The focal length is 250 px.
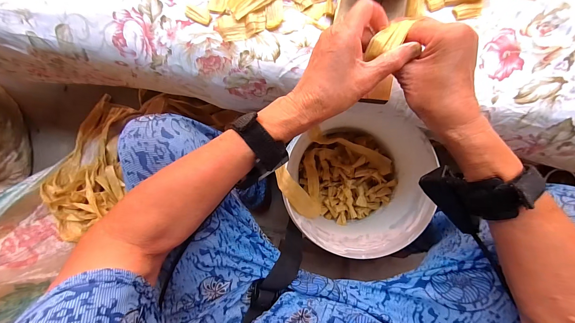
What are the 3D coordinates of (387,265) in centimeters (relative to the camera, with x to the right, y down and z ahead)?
(25.5, 26.6, 64.9)

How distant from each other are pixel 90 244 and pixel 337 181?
50.8cm

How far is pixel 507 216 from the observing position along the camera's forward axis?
21.2 cm

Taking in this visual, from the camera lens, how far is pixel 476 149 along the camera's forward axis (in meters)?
0.211

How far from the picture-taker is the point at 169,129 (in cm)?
27.4

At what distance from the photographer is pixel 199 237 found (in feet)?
0.937

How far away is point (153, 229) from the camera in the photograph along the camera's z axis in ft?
0.730

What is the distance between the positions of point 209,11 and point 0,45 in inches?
15.50

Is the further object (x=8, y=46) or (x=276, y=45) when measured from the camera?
(x=8, y=46)

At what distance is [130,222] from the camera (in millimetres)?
217

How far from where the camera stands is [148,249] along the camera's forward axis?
22.3cm

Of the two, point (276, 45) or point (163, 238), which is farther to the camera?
point (276, 45)

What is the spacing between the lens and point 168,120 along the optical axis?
27.9cm

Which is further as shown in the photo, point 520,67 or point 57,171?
point 57,171

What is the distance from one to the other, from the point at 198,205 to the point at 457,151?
235 mm

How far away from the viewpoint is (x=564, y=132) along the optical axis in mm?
322

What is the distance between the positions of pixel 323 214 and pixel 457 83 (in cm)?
46.4

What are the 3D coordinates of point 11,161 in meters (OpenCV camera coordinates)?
(-0.770, 0.000, 0.711)

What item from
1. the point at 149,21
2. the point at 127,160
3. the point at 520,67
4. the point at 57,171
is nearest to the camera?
the point at 127,160

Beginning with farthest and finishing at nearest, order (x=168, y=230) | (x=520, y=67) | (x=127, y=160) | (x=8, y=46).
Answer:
1. (x=8, y=46)
2. (x=520, y=67)
3. (x=127, y=160)
4. (x=168, y=230)

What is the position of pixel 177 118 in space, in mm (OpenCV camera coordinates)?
(-127, -50, 292)

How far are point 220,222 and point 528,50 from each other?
1.400ft

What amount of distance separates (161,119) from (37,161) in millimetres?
778
